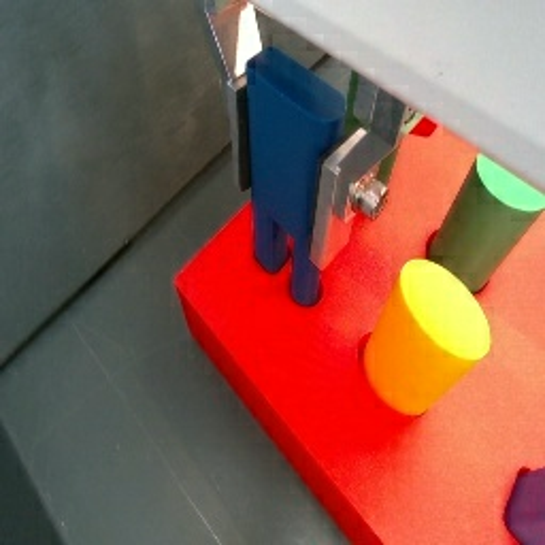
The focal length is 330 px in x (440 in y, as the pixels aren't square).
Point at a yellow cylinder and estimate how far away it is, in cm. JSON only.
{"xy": [431, 333], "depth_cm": 11.8}
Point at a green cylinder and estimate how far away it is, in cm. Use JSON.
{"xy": [492, 209], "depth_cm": 14.8}
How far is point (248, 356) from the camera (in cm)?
16.7
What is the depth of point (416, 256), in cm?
19.2
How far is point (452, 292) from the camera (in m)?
0.124
